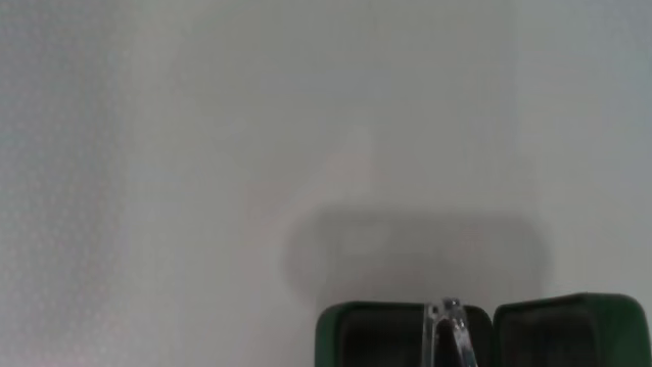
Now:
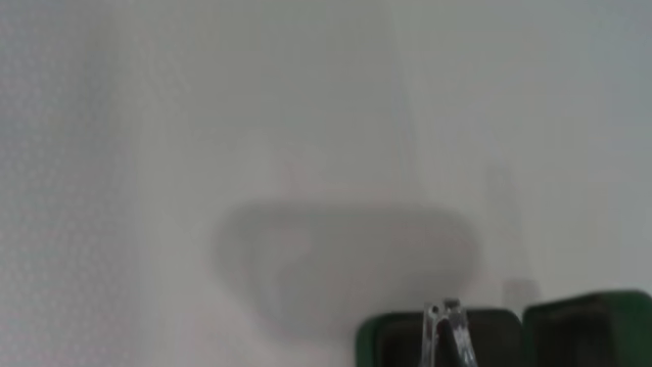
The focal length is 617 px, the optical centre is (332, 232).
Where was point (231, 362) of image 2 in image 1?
[192, 328]
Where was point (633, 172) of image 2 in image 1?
out of view
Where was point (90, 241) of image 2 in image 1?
[70, 188]
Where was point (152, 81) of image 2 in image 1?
[159, 42]
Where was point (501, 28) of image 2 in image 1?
[537, 33]
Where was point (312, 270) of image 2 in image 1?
[292, 250]
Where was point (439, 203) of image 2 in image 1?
[440, 204]
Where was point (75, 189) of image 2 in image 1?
[64, 136]
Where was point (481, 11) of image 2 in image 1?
[518, 14]
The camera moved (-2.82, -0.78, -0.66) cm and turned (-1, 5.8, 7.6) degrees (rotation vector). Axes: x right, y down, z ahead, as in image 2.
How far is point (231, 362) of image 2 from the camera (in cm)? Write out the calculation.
Same point in image 1: (192, 328)
Lens distortion: small
Without the rotation = (192, 328) rotated by (1, -5.8, -7.6) degrees = (139, 342)
Disparity in x = 139 − 231 = -92 px
Pixels from centre = 139 − 332 = -193 px
Depth = (focal length × move right − pixels from centre × move ahead) ÷ disparity = (617 × (-2.82) − (-193) × (-0.66)) ÷ (-92) = (-1739.94 − 127.38) ÷ (-92) = -1867.32 ÷ (-92) = 20.3 cm
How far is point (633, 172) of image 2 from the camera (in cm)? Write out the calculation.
Same point in image 1: out of view, so can't triangulate
Depth by eye ≈ 31.2 cm
